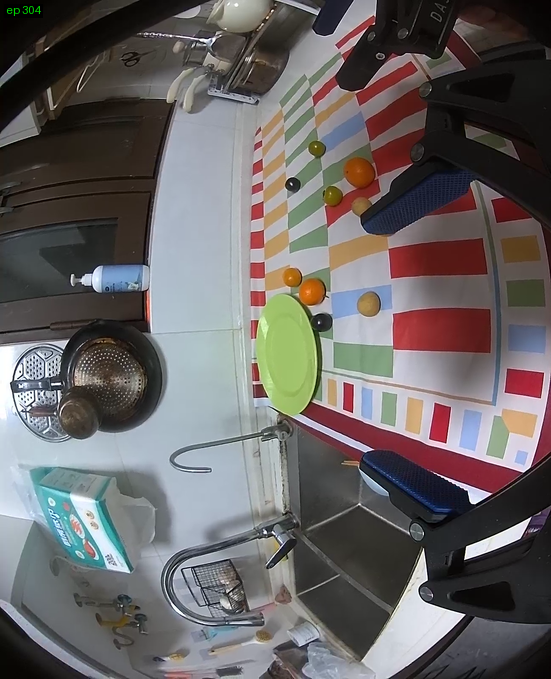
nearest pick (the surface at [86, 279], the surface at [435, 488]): the surface at [435, 488]
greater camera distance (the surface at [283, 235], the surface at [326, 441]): the surface at [283, 235]
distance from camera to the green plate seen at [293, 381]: 46.6 centimetres
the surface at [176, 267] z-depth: 50.5 centimetres
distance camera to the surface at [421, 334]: 24.3 centimetres
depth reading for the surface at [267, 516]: 60.3 centimetres
